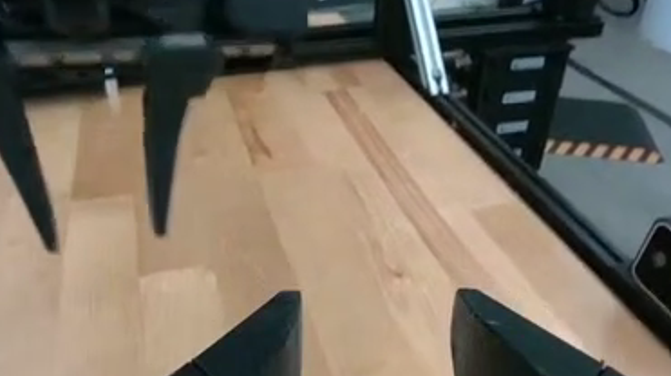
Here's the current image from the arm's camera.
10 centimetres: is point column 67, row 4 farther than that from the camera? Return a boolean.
true
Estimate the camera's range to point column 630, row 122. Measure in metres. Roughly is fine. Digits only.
2.45
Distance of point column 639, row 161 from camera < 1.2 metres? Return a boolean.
false
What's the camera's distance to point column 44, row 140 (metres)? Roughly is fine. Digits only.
0.52
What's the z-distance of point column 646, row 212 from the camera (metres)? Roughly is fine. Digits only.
1.89
